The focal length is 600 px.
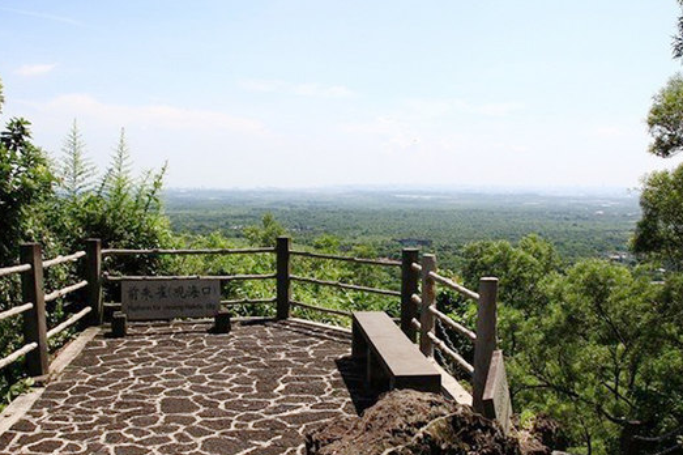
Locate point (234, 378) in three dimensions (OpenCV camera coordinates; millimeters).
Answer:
(-1106, 1555, 6095)

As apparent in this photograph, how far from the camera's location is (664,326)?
1570 centimetres

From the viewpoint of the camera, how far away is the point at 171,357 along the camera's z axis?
22.2 feet

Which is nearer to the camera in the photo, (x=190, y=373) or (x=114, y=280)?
(x=190, y=373)

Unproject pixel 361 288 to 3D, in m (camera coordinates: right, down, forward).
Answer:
(0.26, 0.82, 8.05)

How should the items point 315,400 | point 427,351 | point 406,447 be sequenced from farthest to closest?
point 427,351 → point 315,400 → point 406,447

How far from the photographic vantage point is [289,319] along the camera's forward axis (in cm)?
886

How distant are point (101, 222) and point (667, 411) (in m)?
15.6

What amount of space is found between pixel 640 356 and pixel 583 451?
862cm

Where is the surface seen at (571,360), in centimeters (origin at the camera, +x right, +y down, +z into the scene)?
(791, 459, 2095)

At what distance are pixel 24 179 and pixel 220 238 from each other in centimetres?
592

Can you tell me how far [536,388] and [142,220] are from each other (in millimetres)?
18204

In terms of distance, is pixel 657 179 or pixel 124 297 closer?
pixel 124 297

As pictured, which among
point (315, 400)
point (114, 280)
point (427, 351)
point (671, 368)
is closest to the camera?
point (315, 400)

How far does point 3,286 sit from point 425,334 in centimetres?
482

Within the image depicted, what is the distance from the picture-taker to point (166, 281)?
26.7ft

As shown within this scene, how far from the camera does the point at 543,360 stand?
22.0 metres

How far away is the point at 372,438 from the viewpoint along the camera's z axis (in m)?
2.59

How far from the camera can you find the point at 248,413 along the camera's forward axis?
16.9 feet

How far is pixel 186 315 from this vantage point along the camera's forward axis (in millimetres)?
8264

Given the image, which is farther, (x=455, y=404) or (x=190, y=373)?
(x=190, y=373)

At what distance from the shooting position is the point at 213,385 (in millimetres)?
5876

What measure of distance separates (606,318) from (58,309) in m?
16.9
